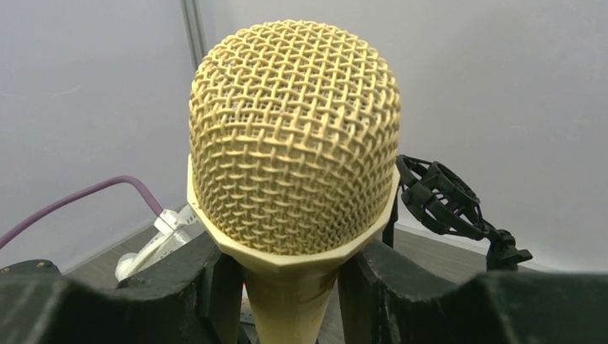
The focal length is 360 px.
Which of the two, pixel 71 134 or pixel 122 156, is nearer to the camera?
pixel 71 134

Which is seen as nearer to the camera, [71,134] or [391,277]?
[391,277]

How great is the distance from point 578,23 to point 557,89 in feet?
0.277

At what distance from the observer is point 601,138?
48.5 centimetres

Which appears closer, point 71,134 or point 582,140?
point 582,140

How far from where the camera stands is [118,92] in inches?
29.17

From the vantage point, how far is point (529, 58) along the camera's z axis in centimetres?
49.9

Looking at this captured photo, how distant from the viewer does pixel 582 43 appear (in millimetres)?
460

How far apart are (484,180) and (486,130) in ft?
0.284

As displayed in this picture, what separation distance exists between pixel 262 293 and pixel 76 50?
739 millimetres

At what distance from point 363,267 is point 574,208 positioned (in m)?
0.593

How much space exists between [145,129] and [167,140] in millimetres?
64

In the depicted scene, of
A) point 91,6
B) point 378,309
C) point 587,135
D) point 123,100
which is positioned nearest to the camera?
point 378,309

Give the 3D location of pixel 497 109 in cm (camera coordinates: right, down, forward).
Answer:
(29.1, -9.5, 54.7)

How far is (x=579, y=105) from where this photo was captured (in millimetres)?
486

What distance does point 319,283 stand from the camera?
10.0cm

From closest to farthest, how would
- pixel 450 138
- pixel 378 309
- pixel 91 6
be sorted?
pixel 378 309, pixel 450 138, pixel 91 6

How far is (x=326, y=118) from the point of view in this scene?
0.069 meters

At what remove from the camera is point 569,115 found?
1.630ft

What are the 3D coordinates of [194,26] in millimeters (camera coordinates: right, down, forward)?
(-253, -337, 834)

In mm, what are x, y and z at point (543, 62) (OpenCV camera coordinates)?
(325, -148, 491)

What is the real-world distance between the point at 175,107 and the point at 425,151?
578mm

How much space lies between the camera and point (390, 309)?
5.9 centimetres
